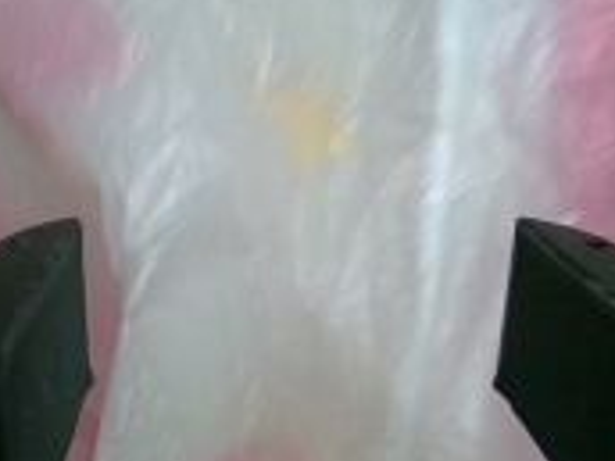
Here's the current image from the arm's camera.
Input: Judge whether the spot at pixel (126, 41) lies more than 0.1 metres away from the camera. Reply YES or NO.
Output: YES.
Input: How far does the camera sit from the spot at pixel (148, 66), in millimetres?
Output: Approx. 168 millimetres.
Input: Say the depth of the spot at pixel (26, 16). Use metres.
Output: Approx. 0.162 metres.
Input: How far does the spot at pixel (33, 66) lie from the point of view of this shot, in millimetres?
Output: Approx. 161 millimetres.
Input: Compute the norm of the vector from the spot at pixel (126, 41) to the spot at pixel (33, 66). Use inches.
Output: Approx. 0.8 inches.
